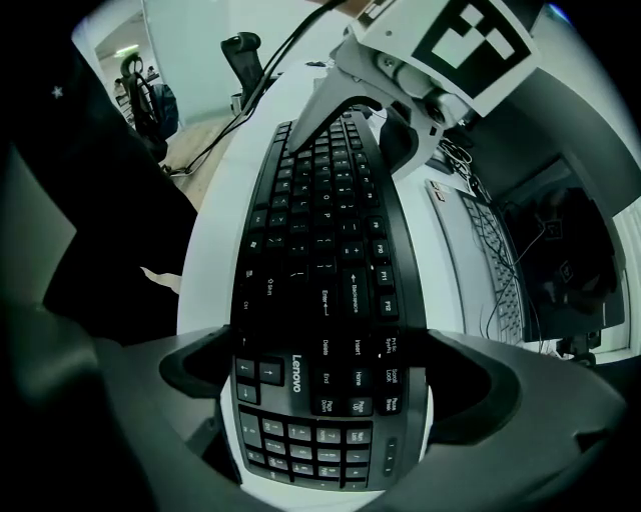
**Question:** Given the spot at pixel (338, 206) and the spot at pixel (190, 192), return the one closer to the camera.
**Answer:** the spot at pixel (338, 206)

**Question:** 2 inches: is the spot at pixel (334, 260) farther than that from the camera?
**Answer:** yes

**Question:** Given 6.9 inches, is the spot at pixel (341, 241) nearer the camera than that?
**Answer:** yes

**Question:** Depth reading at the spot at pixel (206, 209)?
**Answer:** about 6.0 inches

